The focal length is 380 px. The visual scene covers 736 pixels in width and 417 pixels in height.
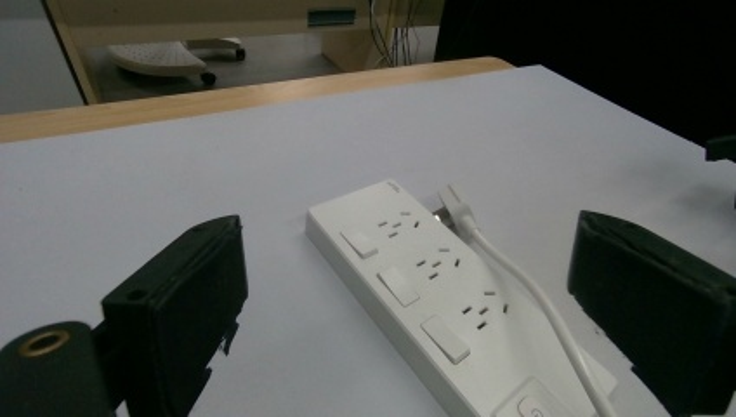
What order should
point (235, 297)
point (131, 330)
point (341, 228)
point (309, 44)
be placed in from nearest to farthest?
point (131, 330) < point (235, 297) < point (341, 228) < point (309, 44)

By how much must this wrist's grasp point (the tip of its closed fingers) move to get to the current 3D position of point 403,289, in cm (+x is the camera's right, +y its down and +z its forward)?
(1.3, 4.5, 12.8)

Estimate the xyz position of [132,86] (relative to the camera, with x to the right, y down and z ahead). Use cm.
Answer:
(-107.1, -55.8, 171.0)

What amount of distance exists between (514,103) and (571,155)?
0.134 m

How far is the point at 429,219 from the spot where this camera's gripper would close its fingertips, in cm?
18.5

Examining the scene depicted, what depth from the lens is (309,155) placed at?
0.381 m

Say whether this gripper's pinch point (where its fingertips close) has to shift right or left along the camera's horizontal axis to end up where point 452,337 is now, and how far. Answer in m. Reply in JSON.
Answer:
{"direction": "right", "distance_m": 0.039}

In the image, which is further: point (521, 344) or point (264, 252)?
point (264, 252)

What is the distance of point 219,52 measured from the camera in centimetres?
211.1

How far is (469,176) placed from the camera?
38.9 centimetres

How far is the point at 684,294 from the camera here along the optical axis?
6.4 centimetres

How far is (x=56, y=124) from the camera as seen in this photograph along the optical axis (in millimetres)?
398

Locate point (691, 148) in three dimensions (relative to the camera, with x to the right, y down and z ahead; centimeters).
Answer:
(44.7, -8.1, 51.2)

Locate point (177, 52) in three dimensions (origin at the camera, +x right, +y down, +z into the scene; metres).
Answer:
(-0.883, -0.725, 1.749)

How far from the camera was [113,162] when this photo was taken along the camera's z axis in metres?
0.334

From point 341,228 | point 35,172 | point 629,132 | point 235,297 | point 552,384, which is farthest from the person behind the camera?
point 629,132

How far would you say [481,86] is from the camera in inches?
22.98

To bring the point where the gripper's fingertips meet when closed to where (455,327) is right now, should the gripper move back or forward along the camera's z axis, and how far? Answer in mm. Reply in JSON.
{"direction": "forward", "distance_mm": 113}

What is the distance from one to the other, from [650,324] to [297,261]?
0.761 feet

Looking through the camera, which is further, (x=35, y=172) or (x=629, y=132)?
(x=629, y=132)

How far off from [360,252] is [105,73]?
2.050 meters

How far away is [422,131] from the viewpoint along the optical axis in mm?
448

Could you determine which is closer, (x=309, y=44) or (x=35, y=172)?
(x=35, y=172)

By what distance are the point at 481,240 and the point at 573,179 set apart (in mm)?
205

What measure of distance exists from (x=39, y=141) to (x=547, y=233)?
47.2 centimetres

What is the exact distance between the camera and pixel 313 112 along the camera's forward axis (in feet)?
1.476

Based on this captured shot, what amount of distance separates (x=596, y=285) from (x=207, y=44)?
2.334 meters
